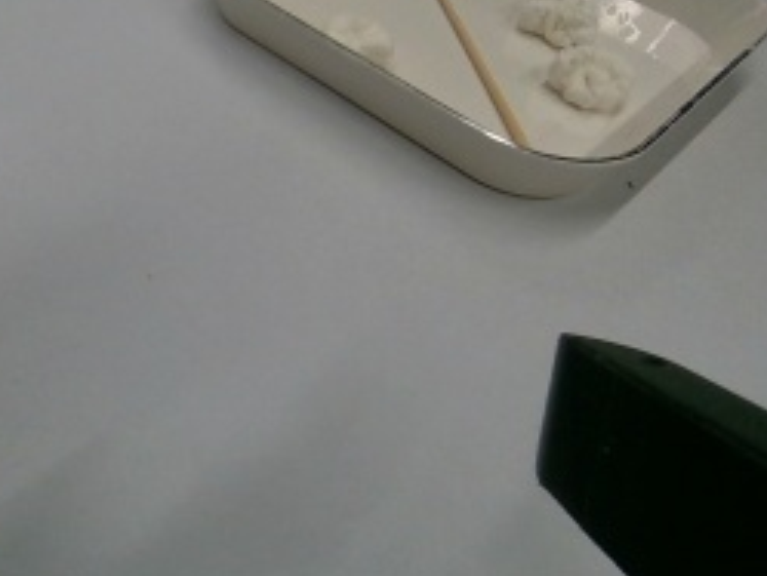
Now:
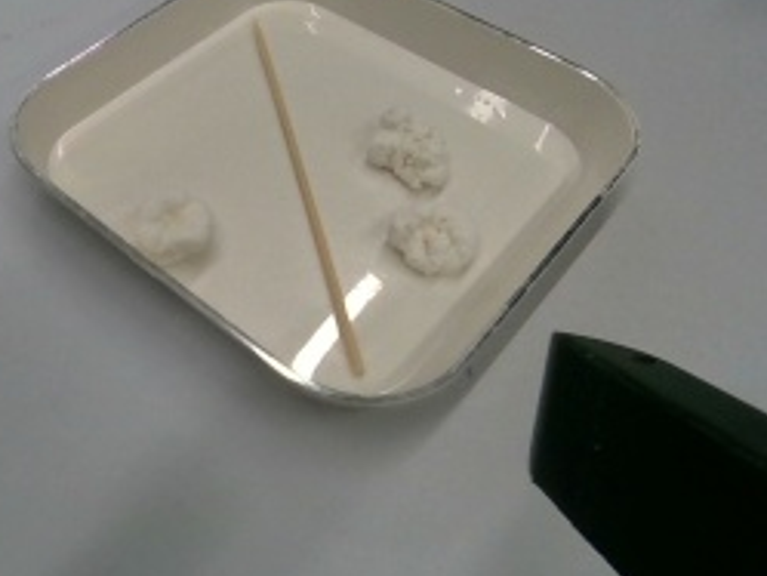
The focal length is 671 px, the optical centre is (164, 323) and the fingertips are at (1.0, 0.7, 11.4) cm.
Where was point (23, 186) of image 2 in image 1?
[207, 16]
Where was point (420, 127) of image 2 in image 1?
out of view
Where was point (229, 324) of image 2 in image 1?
[424, 95]
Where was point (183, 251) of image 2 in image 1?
[372, 52]
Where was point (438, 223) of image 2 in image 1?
[599, 61]
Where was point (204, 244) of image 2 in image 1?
[389, 51]
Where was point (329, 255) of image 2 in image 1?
[492, 80]
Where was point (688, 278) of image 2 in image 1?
out of view
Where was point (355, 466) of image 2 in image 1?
[534, 238]
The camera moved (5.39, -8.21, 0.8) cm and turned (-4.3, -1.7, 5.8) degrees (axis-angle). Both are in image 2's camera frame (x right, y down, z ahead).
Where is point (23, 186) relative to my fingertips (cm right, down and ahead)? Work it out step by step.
Same point in image 1: (207, 16)
Lens distortion: small
Corrected for the turn = (207, 16) rotated by (4.3, 1.7, -5.8) degrees = (194, -52)
Disparity in y = -52 − 186 = -238 px
Pixels from centre = -52 − 323 = -375 px
Depth = (focal length × move down − pixels from centre × move ahead) / disparity = (671 × (-8.21) − (-375) × 0.8) / (-238) = (-5508.91 − (-300)) / (-238) = -5208.91 / (-238) = 21.9 cm
Right of the camera = (x − centre x) × depth / focal length = (23 − 164) × 21.9 / 671 = -4.6 cm
Down from the camera = (y − centre y) × depth / focal length = (186 − 323) × 21.9 / 671 = -4.5 cm
From the fingertips = (right, down, depth) − fingertips = (-4.6, -4.5, 21.9) − (1.0, 0.7, 11.4) = (-5.6, -5.2, 10.5) cm
If I closed now, would that point be between the fingertips? no
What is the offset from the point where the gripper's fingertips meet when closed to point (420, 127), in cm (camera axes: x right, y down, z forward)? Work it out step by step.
Same point in image 1: out of view, so can't triangulate
Estimated depth ≈ 20.7 cm
Right of the camera = (x − centre x) × depth / focal length = (420 − 164) × 20.7 / 671 = 7.9 cm
Down from the camera = (y − centre y) × depth / focal length = (127 − 323) × 20.7 / 671 = -6.0 cm
From the fingertips = (right, down, depth) − fingertips = (7.9, -6.0, 20.7) − (1.0, 0.7, 11.4) = (6.9, -6.7, 9.3) cm
If I closed now, would that point be between the fingertips? no
